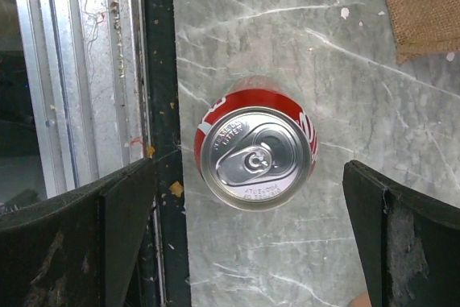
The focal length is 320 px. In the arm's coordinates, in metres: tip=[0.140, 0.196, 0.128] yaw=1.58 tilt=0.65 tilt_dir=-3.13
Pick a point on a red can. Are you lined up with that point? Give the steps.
Red can: at (256, 141)
Spot straight below the gripper: (255, 160)
Offset right in the picture: about 0.000 m
Offset up in the picture: about 0.009 m
Picture right, in the arm's axes = (cos(yaw), sin(yaw)) = (cos(1.58), sin(1.58)) = (-0.009, 1.000)
Picture up, in the arm's axes = (-sin(yaw), cos(yaw)) = (-1.000, -0.009)
Move = offset right * picture right + offset up * picture up = 0.000 * (-0.009, 1.000) + 0.009 * (-1.000, -0.009) = (-0.009, 0.000) m
Target = tip + move = (0.140, 0.196) + (-0.009, 0.000) = (0.131, 0.196) m
Length of the move = sqrt((-0.009)^2 + 0.000^2) = 0.009 m
Lined up (within 0.02 m)? 0.009 < 0.02, so yes
